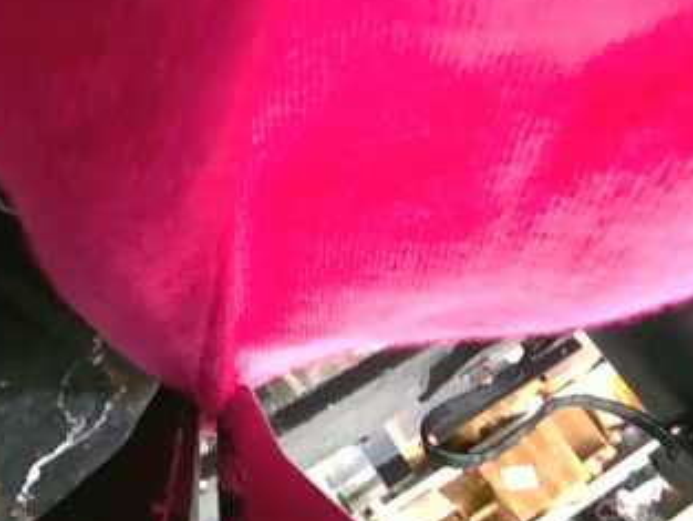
> Which is at less depth: the pink cloth at <439, 25> or the spot at <660, 200>?
The pink cloth at <439, 25>.
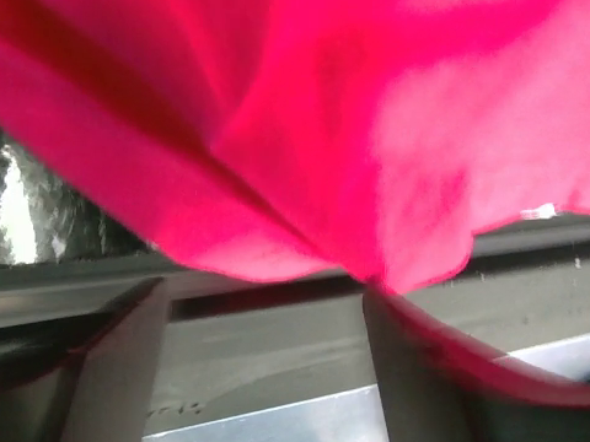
> Which is at less depth: the spot at <486, 143> or the cloth at <343, 114>?
The cloth at <343, 114>.
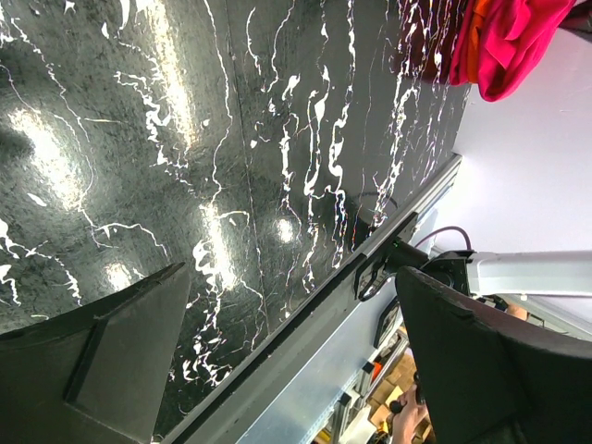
> Which is at less depth: the orange t-shirt at <473, 48> or the spot at <337, 62>?
The spot at <337, 62>.
